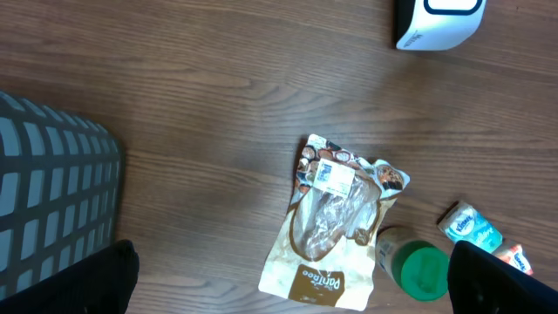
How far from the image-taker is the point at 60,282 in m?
0.063

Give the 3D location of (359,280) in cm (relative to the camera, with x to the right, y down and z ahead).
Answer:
(11.0, 17.0, 39.3)

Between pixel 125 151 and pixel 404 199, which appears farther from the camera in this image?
pixel 404 199

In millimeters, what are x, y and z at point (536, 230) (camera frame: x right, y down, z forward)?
(391, 111, 428)

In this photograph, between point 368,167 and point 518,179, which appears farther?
point 518,179

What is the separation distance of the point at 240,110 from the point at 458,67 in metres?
0.321

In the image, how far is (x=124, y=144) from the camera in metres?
0.379

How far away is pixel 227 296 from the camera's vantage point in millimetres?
398

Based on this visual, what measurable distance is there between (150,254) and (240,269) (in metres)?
0.125

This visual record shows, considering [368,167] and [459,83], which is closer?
[368,167]

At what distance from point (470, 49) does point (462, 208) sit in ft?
0.759

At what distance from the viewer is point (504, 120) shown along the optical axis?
0.417m

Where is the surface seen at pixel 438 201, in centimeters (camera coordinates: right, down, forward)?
(23.3, 6.3, 41.5)

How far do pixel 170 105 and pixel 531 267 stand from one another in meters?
0.587

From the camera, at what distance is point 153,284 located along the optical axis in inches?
15.34

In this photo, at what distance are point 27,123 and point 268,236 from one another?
11.50 inches

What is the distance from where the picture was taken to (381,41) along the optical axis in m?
0.399

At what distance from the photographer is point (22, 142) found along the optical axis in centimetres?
17.9

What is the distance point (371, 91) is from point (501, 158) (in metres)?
0.224

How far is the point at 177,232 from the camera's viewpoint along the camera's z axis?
389mm

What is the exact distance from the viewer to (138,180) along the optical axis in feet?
1.255
